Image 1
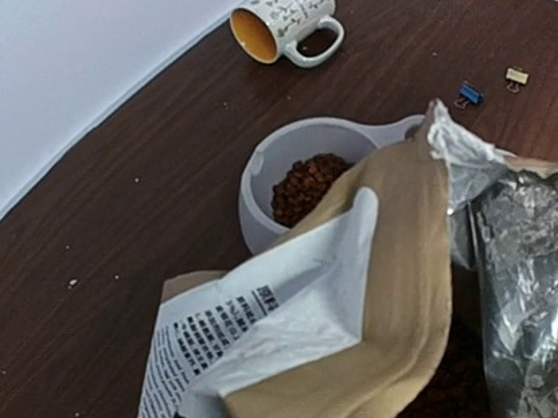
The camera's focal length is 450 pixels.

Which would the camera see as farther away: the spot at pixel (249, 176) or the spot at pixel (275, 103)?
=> the spot at pixel (275, 103)
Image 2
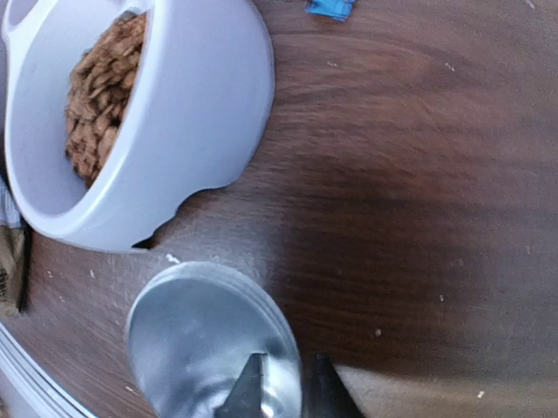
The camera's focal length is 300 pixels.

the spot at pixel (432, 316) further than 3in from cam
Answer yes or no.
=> yes
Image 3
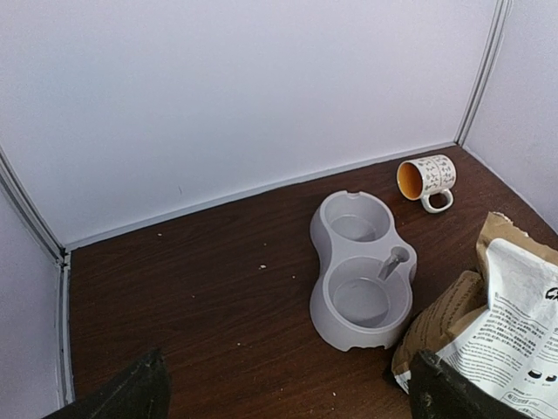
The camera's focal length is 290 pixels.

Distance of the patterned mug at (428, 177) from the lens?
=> 22.2in
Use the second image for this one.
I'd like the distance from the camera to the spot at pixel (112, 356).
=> 6.4in
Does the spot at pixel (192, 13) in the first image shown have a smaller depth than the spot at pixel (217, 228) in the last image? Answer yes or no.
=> no
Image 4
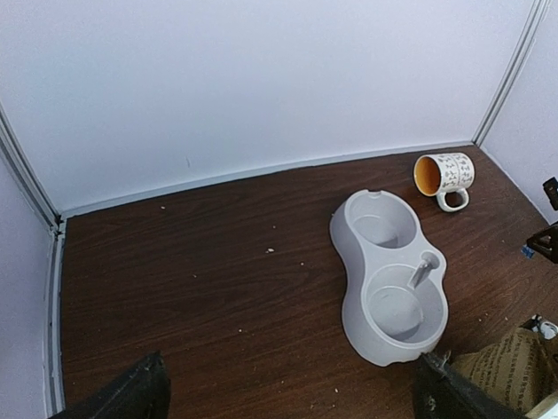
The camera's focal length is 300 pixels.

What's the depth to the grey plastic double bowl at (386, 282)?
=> 16.6in
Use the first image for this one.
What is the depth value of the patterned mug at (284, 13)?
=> 20.3in
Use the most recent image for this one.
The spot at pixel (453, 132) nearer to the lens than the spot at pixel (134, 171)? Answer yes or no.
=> no
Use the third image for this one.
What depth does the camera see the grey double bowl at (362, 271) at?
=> 17.8in
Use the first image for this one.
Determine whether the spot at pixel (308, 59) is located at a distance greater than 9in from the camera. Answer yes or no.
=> yes
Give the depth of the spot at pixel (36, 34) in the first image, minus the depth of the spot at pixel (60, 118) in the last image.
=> 3.7in
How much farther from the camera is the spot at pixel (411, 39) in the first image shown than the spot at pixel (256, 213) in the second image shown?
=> 17.3in
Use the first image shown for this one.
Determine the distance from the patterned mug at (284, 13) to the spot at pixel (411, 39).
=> 7.0in
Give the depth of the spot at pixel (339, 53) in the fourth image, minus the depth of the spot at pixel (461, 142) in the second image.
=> 15.4in
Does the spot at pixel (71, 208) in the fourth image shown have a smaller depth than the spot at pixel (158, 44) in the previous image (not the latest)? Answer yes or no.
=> no
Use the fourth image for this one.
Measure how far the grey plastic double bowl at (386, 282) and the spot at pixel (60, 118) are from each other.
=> 22.9in
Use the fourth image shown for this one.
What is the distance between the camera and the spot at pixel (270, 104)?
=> 20.6in
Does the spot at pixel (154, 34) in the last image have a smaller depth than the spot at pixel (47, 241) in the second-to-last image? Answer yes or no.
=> yes
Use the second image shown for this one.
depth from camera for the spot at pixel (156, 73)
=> 2.9in
